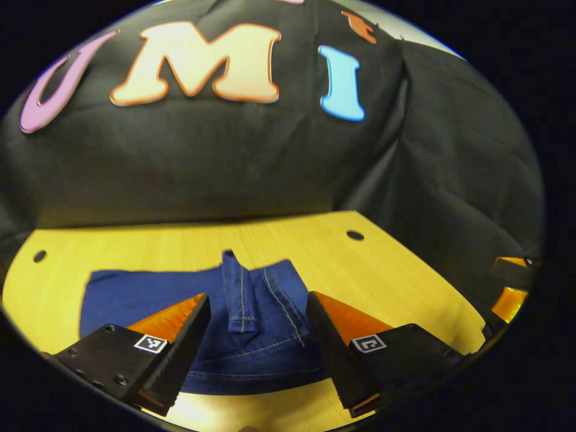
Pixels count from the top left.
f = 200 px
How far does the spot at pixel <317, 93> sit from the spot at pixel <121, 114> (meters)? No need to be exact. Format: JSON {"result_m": 0.45}
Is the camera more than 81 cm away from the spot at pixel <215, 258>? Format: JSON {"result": false}
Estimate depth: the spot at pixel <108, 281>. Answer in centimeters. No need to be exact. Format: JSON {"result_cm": 20}
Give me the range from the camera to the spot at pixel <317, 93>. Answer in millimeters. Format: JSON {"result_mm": 394}
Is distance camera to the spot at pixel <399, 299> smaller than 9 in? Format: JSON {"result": false}
